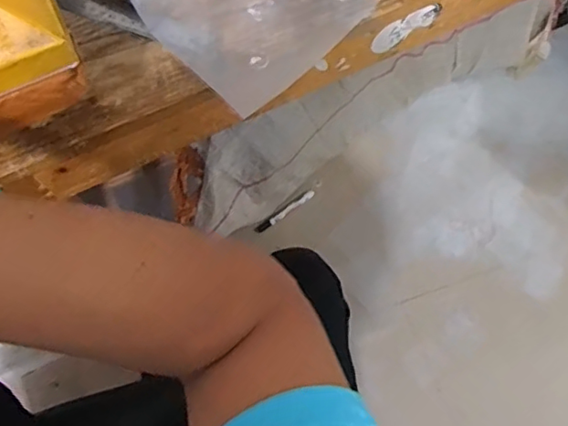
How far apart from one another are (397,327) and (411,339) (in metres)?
0.035

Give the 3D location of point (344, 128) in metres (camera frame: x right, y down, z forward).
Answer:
(0.119, -0.165, 1.104)

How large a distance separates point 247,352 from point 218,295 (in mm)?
36

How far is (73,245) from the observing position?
9.76 inches

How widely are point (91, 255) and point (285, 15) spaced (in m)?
0.335

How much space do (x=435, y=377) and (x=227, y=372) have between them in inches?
35.53

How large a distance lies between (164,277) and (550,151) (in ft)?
4.004

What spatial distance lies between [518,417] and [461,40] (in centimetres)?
74.7

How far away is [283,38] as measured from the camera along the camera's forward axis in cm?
50.2

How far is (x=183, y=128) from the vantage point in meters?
0.554

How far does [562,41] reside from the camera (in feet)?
4.424

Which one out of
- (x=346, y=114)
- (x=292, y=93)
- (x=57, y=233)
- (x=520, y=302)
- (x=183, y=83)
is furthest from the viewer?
(x=520, y=302)

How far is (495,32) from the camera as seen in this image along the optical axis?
1103mm

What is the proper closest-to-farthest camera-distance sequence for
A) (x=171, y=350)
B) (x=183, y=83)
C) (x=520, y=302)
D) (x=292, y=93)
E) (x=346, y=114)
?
(x=171, y=350) < (x=183, y=83) < (x=292, y=93) < (x=346, y=114) < (x=520, y=302)

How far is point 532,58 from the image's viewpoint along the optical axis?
3.878 feet

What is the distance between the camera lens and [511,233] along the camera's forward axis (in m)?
1.201

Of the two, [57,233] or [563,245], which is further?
[563,245]

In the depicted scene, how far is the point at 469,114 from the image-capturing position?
1297 mm

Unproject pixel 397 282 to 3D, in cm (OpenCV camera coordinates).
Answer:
(23.4, 14.2, 116.5)

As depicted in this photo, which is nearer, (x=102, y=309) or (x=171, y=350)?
(x=102, y=309)

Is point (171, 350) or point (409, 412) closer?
point (171, 350)

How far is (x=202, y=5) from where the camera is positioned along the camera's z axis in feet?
1.673

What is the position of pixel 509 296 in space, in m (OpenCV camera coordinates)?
(0.470, 0.174, 1.182)
